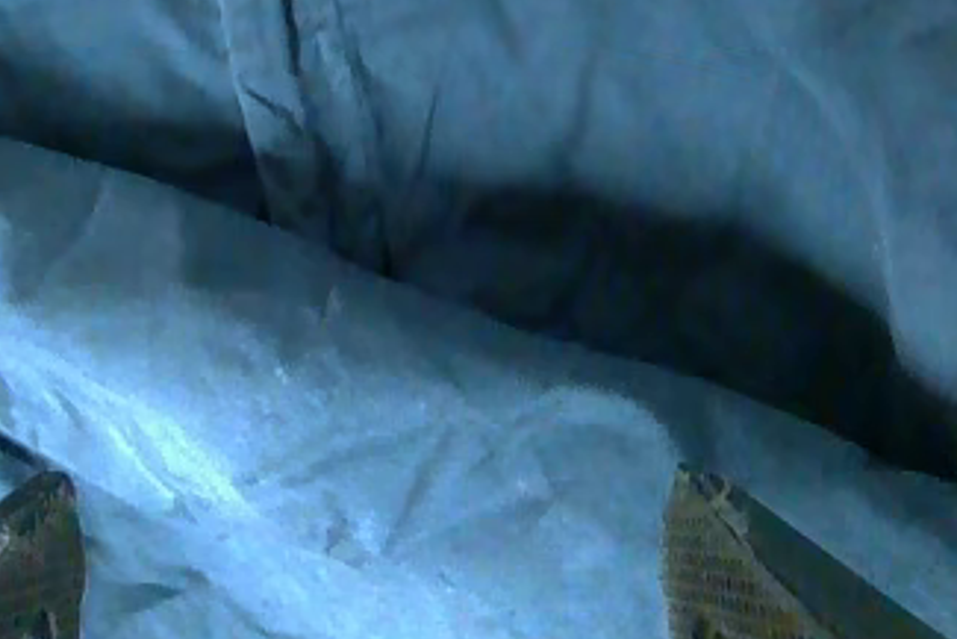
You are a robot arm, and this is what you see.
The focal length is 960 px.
Question: gripper has to go right for the cloth seen at (422, 131)? (yes/no)
Answer: yes

Question: 40 cm forward along the gripper axis — would that still leave it short of the cloth seen at (422, 131)? (yes/no)
Answer: no

